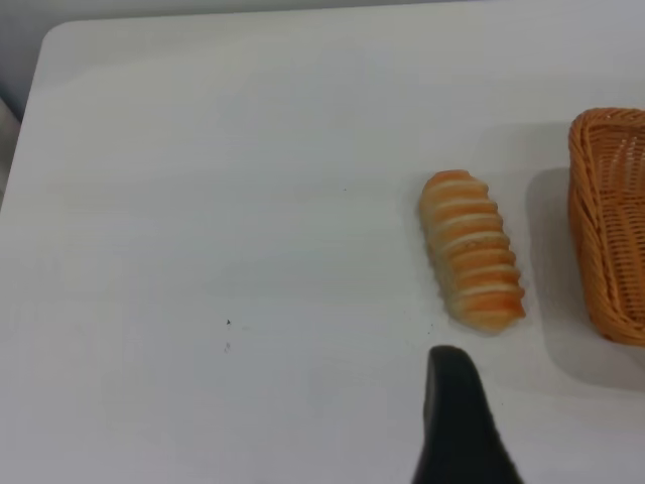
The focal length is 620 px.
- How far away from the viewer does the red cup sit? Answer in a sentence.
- I don't see the red cup anywhere in the frame.
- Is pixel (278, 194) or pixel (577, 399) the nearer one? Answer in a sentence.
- It's pixel (577, 399).
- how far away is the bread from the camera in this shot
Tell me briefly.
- Roughly 19 in.
